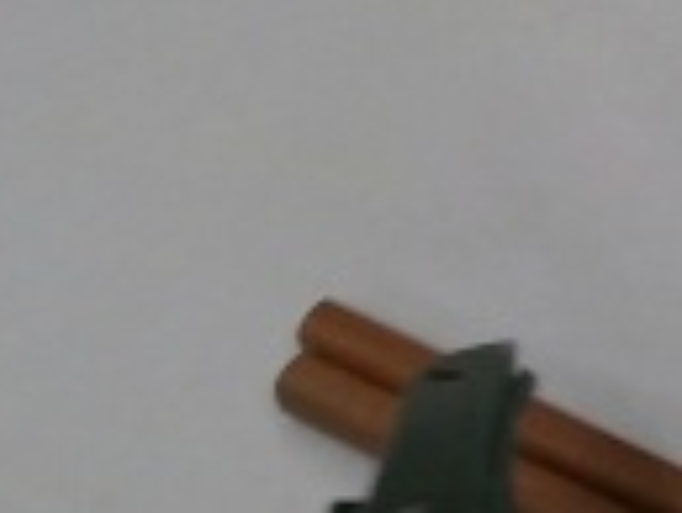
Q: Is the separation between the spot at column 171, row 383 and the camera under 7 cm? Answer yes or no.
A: no
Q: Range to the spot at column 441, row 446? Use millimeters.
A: 81
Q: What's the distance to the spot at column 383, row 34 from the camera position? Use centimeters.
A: 18.9
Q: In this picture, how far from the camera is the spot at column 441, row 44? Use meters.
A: 0.184
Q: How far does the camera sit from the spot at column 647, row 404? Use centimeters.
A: 14.1
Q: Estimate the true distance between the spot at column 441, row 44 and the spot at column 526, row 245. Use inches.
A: 1.6
